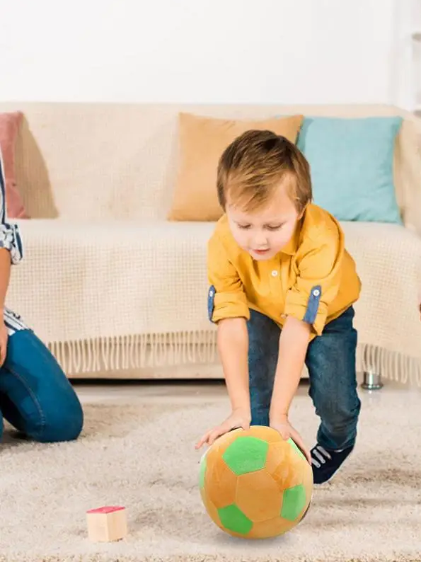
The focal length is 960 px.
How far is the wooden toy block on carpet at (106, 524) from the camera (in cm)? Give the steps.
Edge pixels: (86, 523), (127, 523)
Actual span: about 6.3 cm
Span in the image = 127 - 86 = 41 px
Distance from the camera = focal length * actual span / span in the image = 960 * 6.3 / 41 = 147.5 cm
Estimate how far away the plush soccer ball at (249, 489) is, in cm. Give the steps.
Edge pixels: (199, 482), (313, 482)
Actual span: about 17.1 cm
Span in the image = 313 - 199 = 114 px
Distance from the camera = focal length * actual span / span in the image = 960 * 17.1 / 114 = 144.0 cm
